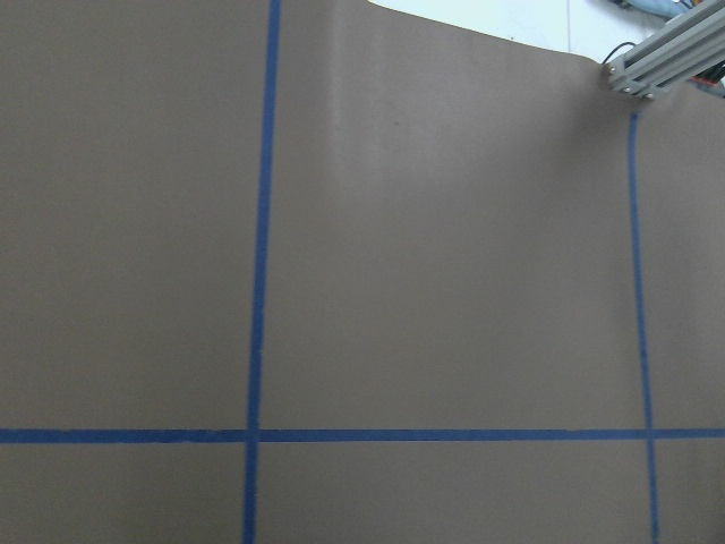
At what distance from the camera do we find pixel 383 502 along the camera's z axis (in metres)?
0.445

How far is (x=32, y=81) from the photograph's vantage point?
40.5 centimetres

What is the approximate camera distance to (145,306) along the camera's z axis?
0.410 m

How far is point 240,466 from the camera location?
415 mm

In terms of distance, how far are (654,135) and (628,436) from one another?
33.5cm

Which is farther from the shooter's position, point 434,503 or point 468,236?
point 468,236

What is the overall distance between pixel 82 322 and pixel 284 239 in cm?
16.8

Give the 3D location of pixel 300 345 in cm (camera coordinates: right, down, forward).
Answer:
(-5.2, 5.9, 44.3)

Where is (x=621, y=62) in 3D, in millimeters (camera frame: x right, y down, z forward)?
(277, -228, 563)

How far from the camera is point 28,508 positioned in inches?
14.53

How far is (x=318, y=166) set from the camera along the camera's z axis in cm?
46.8

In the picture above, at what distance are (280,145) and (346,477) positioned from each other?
11.36 inches

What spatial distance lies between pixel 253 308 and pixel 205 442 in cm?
11.0

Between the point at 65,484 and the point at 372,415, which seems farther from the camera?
the point at 372,415

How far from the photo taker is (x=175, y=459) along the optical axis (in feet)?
1.317

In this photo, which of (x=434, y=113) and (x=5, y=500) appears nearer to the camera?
(x=5, y=500)

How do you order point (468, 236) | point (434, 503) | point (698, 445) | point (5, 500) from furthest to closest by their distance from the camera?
1. point (698, 445)
2. point (468, 236)
3. point (434, 503)
4. point (5, 500)

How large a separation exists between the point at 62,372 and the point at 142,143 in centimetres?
18.7

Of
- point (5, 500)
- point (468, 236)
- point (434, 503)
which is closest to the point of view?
point (5, 500)

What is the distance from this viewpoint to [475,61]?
1.752 feet

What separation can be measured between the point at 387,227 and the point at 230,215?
0.459 feet

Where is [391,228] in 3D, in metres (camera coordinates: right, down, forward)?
(0.026, -0.043, 0.482)

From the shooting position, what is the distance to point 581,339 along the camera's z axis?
1.737 ft
